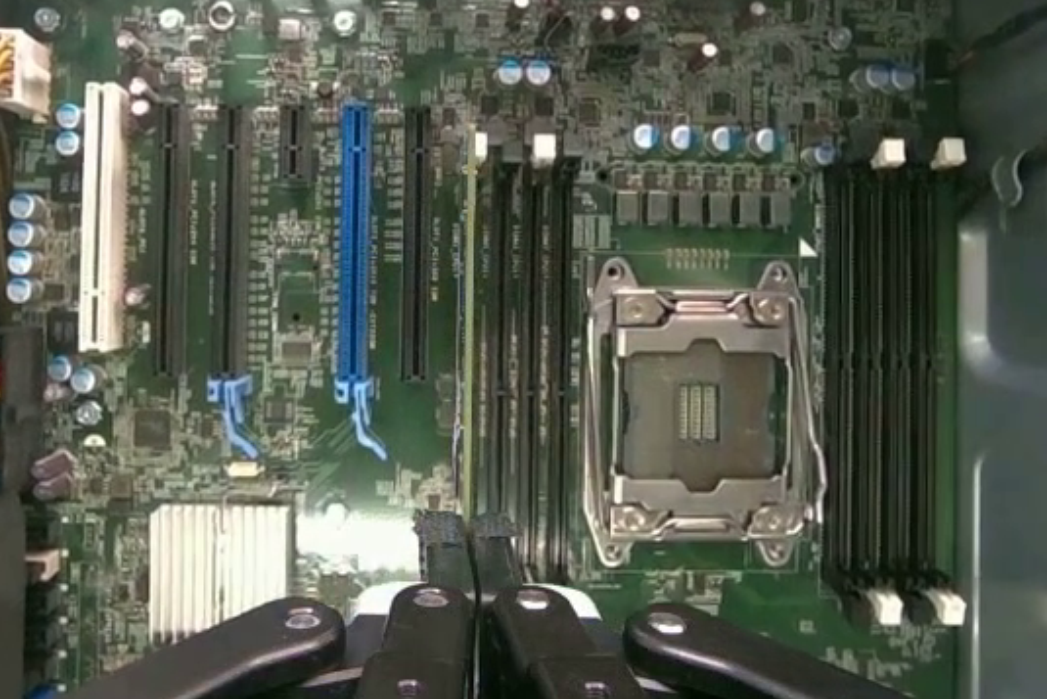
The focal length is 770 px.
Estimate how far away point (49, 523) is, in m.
0.256
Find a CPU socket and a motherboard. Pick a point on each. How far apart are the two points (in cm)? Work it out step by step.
CPU socket: pixel (699, 445), depth ≈ 26.2 cm
Motherboard: pixel (527, 251), depth ≈ 26.4 cm
Difference across the image ≈ 8.8 cm
Depth difference = 26.4 − 26.2 = 0.2 cm
Distance = √(difference across the image² + depth difference²) = √(8.8² + 0.2²) = 8.8 cm
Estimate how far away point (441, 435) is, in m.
0.263
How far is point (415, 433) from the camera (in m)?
0.263
